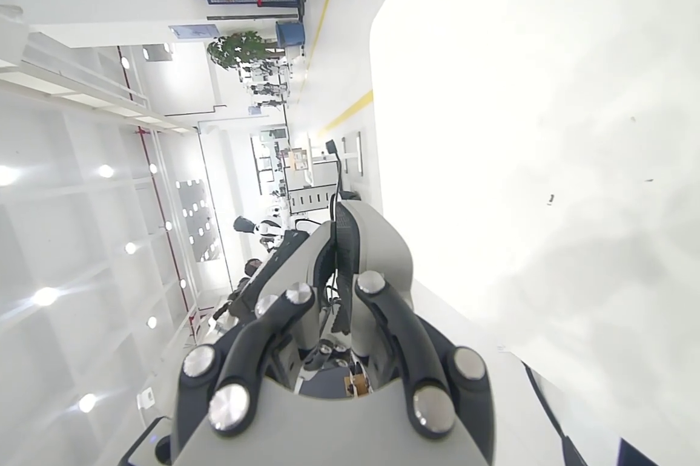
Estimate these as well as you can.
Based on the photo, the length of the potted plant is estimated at 1.08 meters.
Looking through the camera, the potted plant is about 4.67 meters away.
